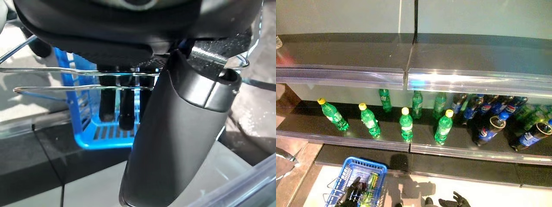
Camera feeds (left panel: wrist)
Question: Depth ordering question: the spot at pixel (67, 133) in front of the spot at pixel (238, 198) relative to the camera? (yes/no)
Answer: no

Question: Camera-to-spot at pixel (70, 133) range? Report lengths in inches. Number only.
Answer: 22.4

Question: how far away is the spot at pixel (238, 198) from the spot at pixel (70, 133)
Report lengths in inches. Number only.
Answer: 22.4

